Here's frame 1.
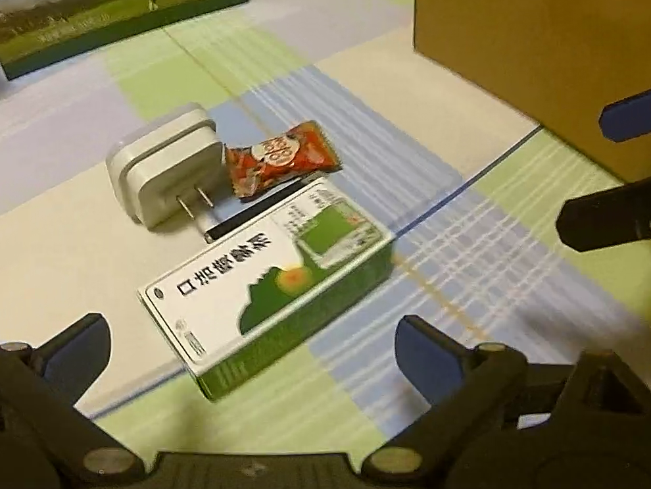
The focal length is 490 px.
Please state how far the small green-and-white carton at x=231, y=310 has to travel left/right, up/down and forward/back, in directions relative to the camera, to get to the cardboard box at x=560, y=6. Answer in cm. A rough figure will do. 20 centimeters to the right, 17 centimeters up, 4 centimeters forward
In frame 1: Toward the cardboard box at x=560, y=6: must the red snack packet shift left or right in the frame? right
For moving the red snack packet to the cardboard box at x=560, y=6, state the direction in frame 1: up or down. up
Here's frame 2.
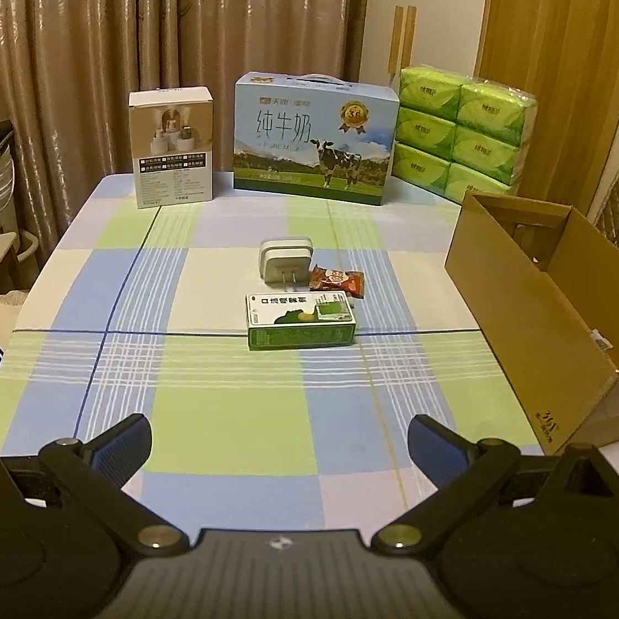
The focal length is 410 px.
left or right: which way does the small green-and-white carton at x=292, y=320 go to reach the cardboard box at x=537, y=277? right
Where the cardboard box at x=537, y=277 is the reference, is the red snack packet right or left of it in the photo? left
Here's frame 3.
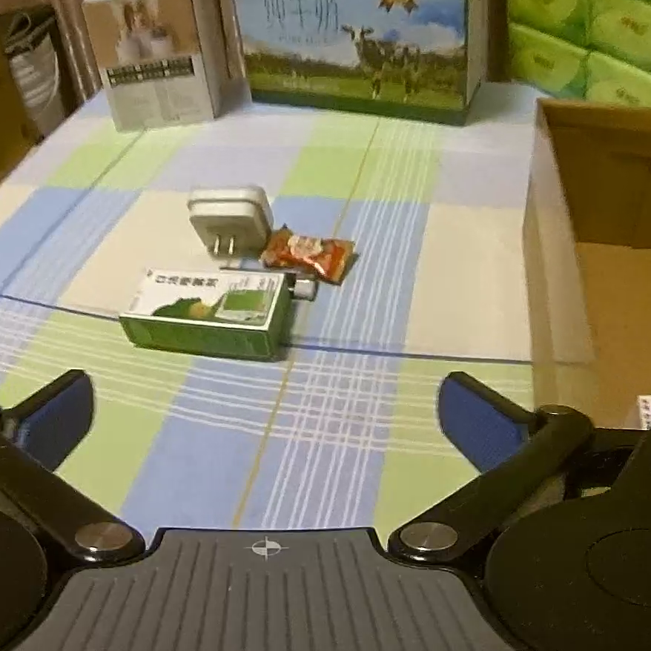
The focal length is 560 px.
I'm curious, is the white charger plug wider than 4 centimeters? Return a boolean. true
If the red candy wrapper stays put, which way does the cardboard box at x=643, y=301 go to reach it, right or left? left
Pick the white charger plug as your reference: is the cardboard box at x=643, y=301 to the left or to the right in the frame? right
